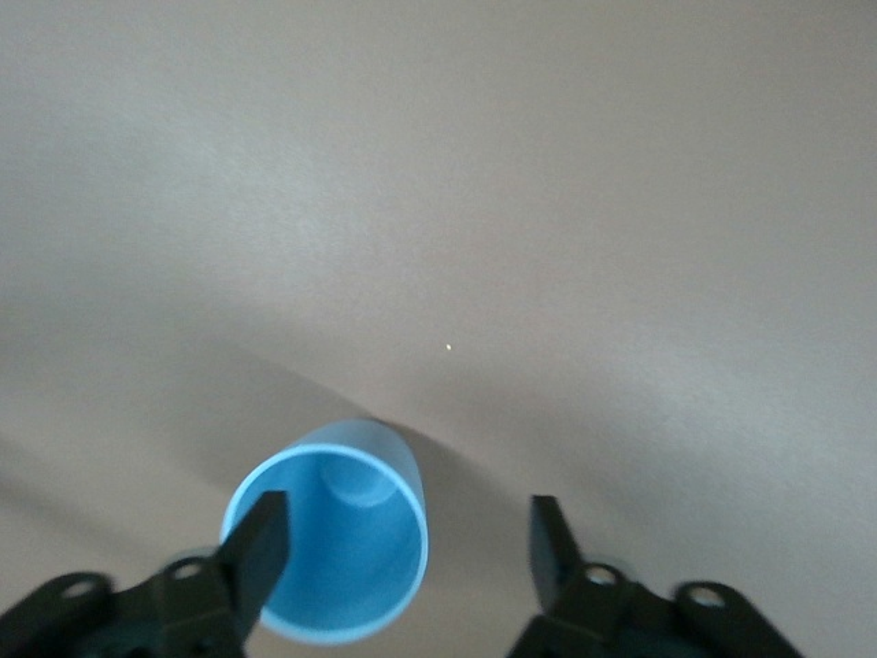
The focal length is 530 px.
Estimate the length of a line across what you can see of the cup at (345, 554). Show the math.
Physical span ≈ 8.2 cm
Opposite edges: (293, 445), (380, 628)
Span in the image = √((380 − 293)² + (628 − 445)²) = 203 px
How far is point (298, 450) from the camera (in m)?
0.213
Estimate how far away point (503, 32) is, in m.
0.293
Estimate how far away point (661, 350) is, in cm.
30.4
